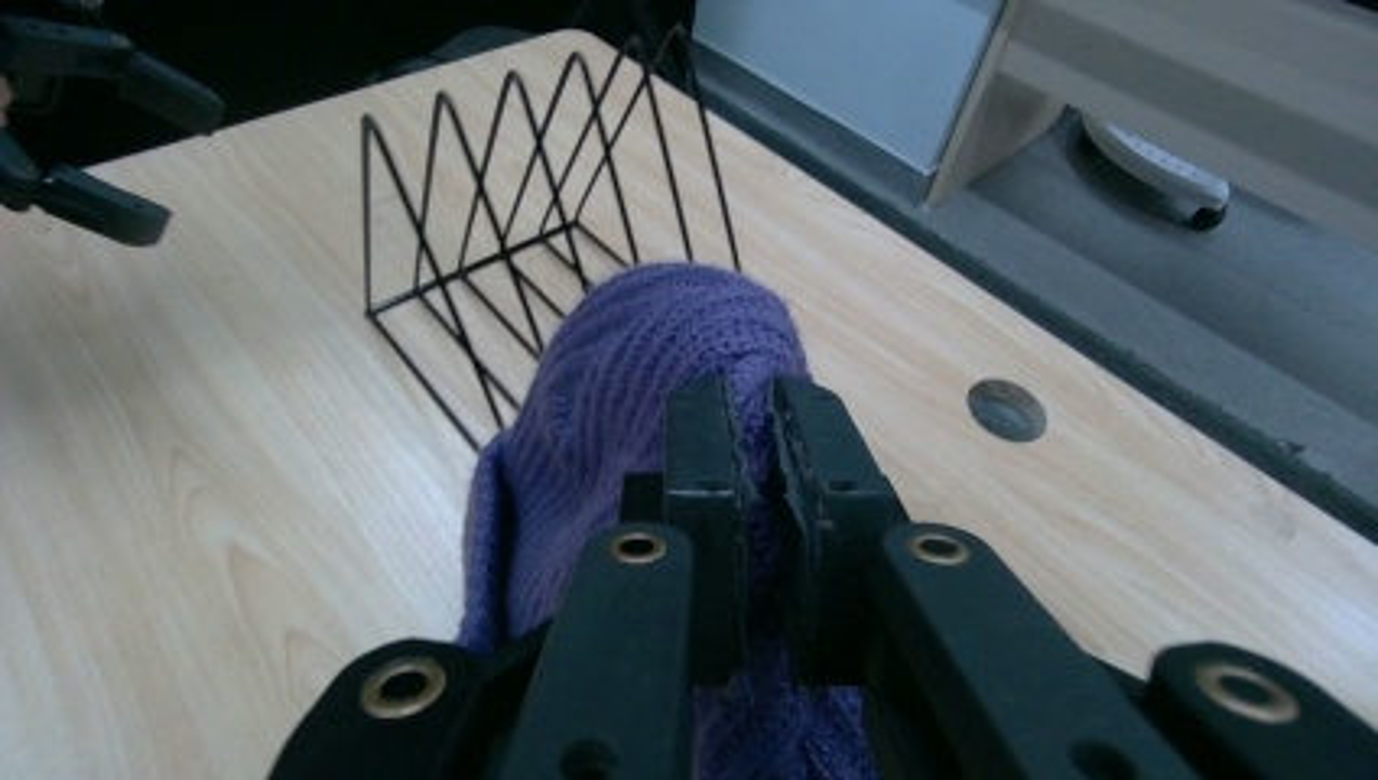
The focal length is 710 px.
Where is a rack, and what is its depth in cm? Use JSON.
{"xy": [528, 170], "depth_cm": 49.7}
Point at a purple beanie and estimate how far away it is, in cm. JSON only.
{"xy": [677, 323], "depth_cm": 13.4}
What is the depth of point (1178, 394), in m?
1.27
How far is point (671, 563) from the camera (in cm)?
6.7
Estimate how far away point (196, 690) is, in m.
0.29
